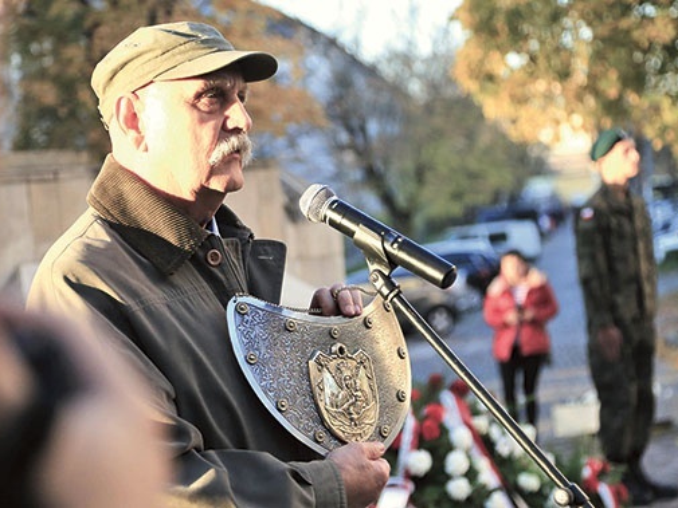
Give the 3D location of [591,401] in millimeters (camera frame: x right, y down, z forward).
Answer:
(1908, 1117, 8726)

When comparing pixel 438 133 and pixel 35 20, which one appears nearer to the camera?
pixel 35 20

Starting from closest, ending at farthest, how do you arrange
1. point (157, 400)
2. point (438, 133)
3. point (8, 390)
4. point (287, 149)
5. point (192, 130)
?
1. point (8, 390)
2. point (157, 400)
3. point (192, 130)
4. point (287, 149)
5. point (438, 133)

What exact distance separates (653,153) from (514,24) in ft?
106

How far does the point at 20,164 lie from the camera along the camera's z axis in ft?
22.9

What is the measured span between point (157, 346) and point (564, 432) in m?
6.90

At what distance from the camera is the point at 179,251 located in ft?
7.39

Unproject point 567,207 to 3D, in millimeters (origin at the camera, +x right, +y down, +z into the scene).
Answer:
(14960, -3081, 75615)

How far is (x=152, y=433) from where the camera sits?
743 mm

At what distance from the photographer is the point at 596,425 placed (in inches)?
325

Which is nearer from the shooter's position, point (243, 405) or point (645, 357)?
point (243, 405)

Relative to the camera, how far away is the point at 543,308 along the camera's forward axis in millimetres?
9675

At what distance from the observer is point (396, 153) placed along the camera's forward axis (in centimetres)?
3667

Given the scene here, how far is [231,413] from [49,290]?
1.32 feet

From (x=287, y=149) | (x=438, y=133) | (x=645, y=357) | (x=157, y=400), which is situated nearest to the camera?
(x=157, y=400)

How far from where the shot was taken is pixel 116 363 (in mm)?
754

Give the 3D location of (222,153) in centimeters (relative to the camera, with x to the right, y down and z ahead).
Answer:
(-24, -21, 238)

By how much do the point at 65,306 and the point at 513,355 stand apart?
7889 mm

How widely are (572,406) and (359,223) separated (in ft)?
21.9

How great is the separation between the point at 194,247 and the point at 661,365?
43.0ft

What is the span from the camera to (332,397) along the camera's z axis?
2238mm

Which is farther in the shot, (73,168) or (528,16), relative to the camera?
(528,16)

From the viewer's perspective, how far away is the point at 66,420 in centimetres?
68
